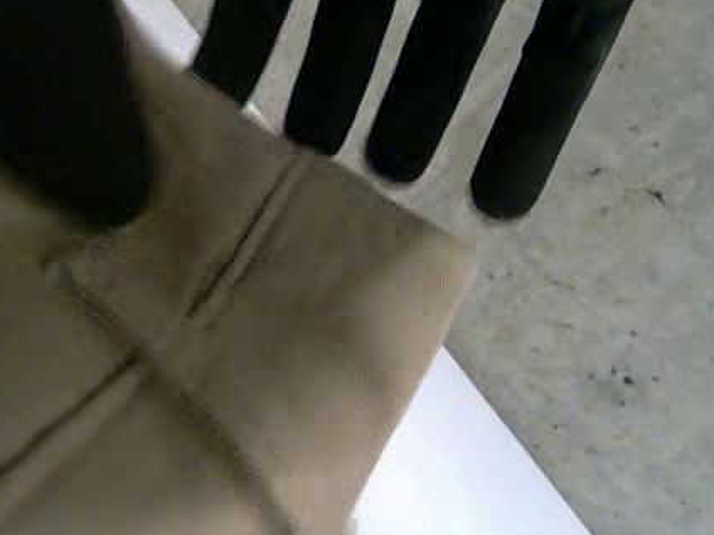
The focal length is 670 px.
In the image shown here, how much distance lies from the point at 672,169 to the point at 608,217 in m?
0.048

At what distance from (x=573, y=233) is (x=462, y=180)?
8.3 cm

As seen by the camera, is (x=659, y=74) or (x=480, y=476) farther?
(x=659, y=74)

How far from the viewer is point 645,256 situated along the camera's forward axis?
438 millimetres

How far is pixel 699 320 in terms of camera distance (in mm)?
424

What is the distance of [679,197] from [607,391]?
0.424 feet

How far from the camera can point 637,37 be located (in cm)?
45.2

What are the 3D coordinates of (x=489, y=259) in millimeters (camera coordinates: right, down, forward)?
(90, -6, 473)

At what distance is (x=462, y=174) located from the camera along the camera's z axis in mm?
486

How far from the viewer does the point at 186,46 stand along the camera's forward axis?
515 mm

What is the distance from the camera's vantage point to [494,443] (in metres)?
0.392

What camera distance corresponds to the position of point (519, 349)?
0.460 meters

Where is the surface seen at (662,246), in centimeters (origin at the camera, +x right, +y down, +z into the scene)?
(18.9, -1.4, 43.5)

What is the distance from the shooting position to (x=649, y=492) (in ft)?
1.395

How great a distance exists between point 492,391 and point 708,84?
0.782 ft

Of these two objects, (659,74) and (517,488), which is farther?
(659,74)

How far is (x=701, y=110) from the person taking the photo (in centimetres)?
43.5

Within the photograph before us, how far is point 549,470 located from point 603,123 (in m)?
0.229

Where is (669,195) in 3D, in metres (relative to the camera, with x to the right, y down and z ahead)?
(0.195, -0.046, 0.437)

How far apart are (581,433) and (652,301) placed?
0.093 m
